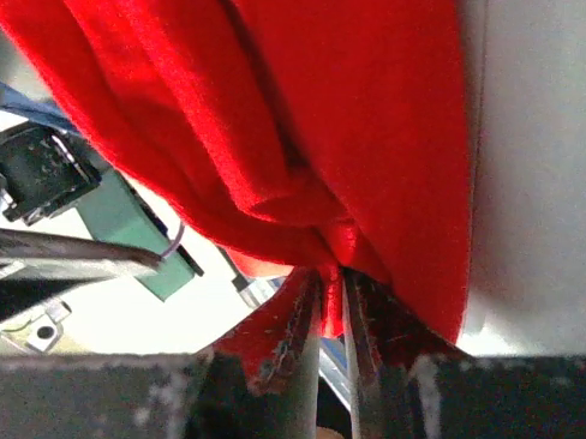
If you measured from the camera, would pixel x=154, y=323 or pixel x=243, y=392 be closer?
Pixel x=243, y=392

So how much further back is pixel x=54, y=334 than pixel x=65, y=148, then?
Around 454 millimeters

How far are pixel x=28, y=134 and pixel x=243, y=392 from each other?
Around 516 millimeters

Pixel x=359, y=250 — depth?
Around 125 millimeters

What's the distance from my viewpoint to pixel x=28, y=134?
Around 492 millimeters

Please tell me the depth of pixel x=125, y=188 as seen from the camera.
Around 878 millimeters

